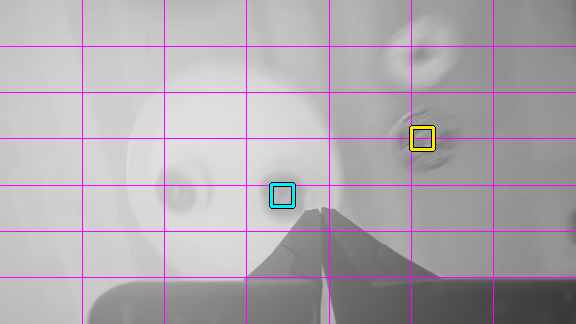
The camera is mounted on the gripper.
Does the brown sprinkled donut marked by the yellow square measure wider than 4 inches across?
No
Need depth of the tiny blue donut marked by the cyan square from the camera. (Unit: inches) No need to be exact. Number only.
10
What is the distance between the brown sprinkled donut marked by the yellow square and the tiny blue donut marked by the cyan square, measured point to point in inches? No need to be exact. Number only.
5
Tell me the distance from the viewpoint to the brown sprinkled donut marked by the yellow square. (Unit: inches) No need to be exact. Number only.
9
